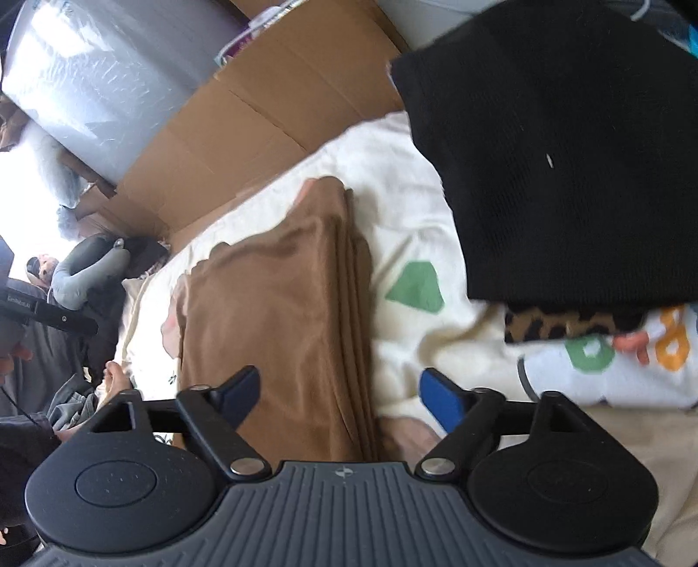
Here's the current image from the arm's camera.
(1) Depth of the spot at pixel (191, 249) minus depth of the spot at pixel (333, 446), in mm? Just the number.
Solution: 404
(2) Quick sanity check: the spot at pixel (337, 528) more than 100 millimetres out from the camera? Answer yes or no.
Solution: no
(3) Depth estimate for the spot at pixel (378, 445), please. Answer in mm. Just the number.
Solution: 199
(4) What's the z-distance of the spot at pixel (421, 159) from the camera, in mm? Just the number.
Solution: 317
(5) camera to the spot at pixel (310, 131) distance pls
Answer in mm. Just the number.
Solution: 472
